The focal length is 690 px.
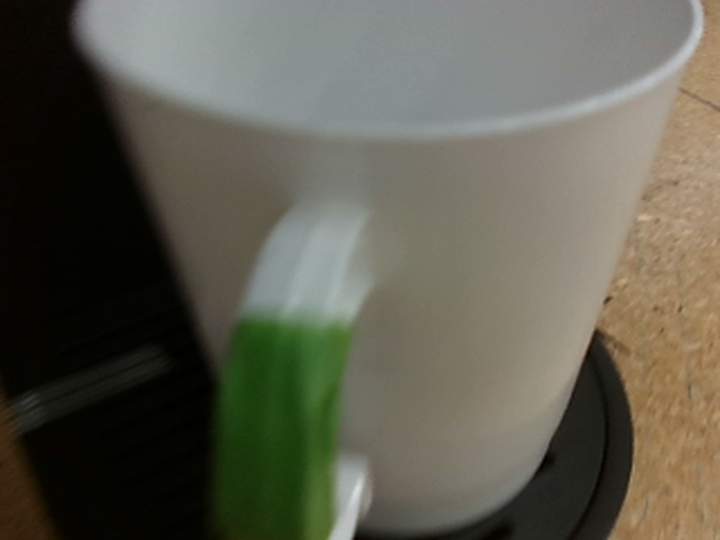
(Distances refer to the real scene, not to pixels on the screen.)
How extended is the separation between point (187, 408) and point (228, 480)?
0.298ft

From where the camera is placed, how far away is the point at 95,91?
13.2 cm

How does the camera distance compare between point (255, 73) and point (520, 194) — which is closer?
point (520, 194)

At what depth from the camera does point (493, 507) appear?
0.12 meters

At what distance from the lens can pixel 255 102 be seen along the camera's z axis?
122 millimetres

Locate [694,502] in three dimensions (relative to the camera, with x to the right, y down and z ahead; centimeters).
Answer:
(7.3, 5.3, 15.6)

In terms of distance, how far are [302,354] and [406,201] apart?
0.02 m

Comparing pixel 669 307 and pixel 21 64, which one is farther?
pixel 669 307

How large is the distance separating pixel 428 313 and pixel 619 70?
0.159 feet

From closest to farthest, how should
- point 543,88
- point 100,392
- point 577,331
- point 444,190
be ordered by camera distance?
1. point 444,190
2. point 577,331
3. point 543,88
4. point 100,392

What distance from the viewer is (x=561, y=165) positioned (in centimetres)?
6.3

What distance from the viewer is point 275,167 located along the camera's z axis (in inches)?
2.42

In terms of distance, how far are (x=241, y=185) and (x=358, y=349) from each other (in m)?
0.02

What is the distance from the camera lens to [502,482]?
0.378 ft

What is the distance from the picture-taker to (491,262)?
70 mm

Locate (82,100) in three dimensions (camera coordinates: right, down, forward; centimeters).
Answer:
(-5.5, -3.2, 13.2)

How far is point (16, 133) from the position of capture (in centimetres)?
12.9

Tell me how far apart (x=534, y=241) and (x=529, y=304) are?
0.036 feet

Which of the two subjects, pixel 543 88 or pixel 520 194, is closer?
pixel 520 194

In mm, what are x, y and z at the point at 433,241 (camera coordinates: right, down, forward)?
(6, -3, 66)

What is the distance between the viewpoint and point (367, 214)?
63 mm

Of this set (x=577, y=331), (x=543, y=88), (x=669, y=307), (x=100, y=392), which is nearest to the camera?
(x=577, y=331)
